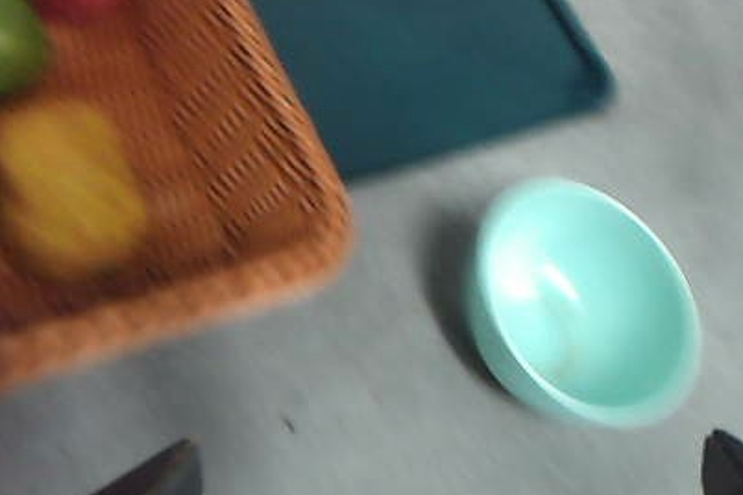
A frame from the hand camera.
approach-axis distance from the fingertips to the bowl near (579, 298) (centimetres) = 32.6
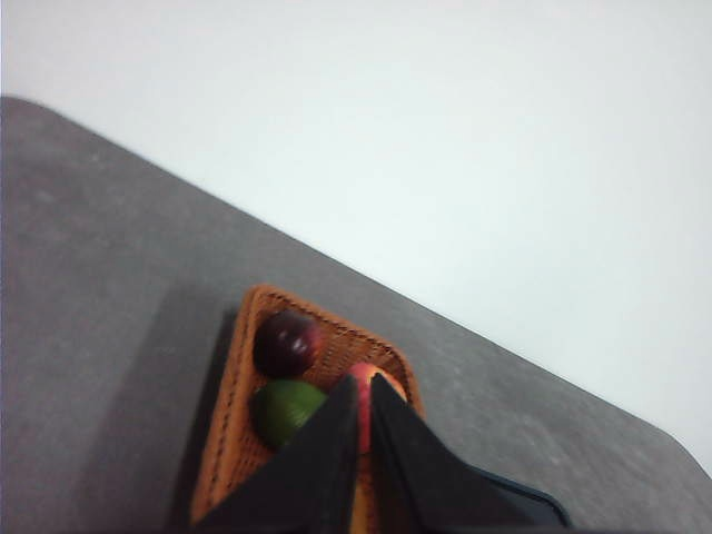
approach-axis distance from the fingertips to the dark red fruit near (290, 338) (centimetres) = 29.5
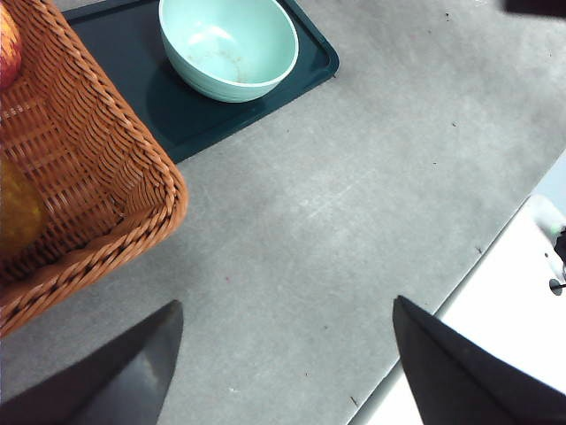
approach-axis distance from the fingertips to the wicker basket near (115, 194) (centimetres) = 17.9
